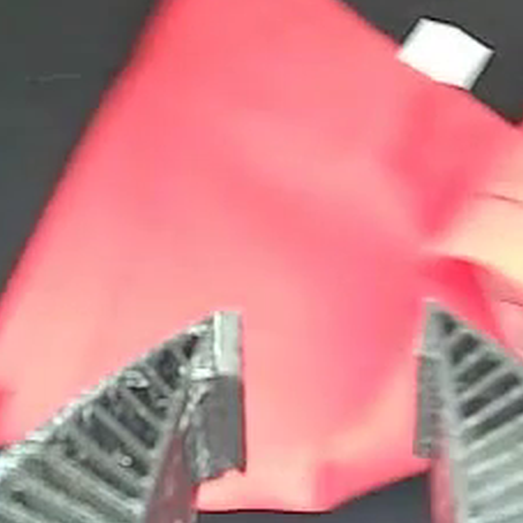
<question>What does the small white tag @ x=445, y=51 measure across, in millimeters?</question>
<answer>18 mm.</answer>
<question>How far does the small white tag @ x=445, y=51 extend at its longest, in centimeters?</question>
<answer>2.7 cm.</answer>
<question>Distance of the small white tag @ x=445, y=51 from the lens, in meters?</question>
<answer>0.340 m.</answer>
